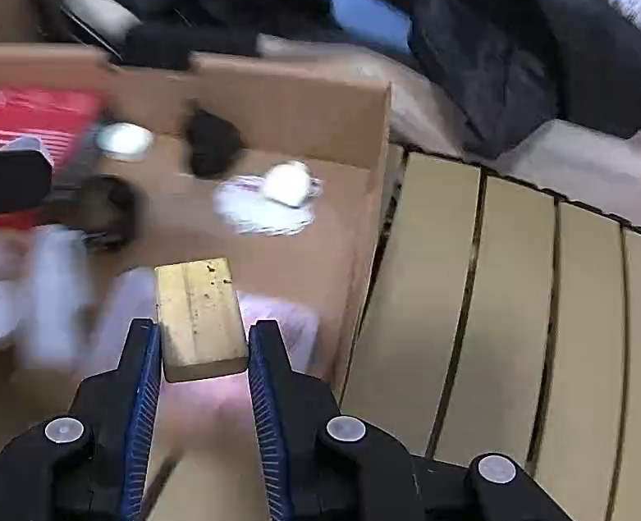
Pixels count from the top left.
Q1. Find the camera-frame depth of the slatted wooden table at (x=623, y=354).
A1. Roughly 26.9 cm.

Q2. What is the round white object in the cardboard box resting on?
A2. A white, frilly-edged flat item

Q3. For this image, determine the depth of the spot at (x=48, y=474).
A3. Roughly 6.1 cm.

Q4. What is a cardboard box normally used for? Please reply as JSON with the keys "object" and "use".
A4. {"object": "cardboard box", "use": "storing or carrying things"}

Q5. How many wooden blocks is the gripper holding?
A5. Just one

